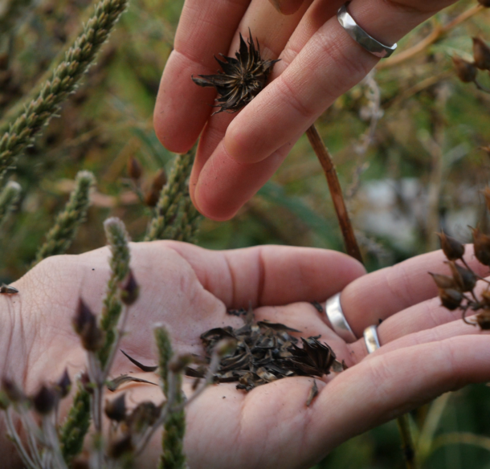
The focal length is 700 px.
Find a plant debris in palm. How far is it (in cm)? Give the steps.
Position in the image: (266, 353)
Edges: (187, 368), (343, 363)
Span in pixels = √((343 − 187)² + (368 − 363)²) = 156 px
Actual span ≈ 5.5 cm
Distance = focal length × actual span ÷ span in pixels = 700 × 5.5 ÷ 156 = 24.7 cm
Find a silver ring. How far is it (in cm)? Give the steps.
Position in the image: (339, 319)
Edges: (329, 298), (349, 342)
Span in pixels = √((349 − 329)² + (342 − 298)²) = 48 px
Actual span ≈ 1.9 cm
Distance = focal length × actual span ÷ span in pixels = 700 × 1.9 ÷ 48 = 27.7 cm
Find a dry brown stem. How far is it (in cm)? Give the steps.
Position in the image: (335, 191)
Edges: (312, 125), (361, 262)
Span in pixels = √((361 − 312)² + (262 − 125)²) = 145 px
Actual span ≈ 5.4 cm
Distance = focal length × actual span ÷ span in pixels = 700 × 5.4 ÷ 145 = 26.1 cm
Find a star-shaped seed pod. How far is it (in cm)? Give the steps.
Position in the image: (238, 77)
Edges: (213, 114), (259, 47)
Span in pixels = √((259 − 213)² + (114 − 47)²) = 81 px
Actual span ≈ 2.9 cm
Distance = focal length × actual span ÷ span in pixels = 700 × 2.9 ÷ 81 = 25.1 cm
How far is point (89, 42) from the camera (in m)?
0.236
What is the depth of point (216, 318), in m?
0.275
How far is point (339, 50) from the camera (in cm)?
22.3
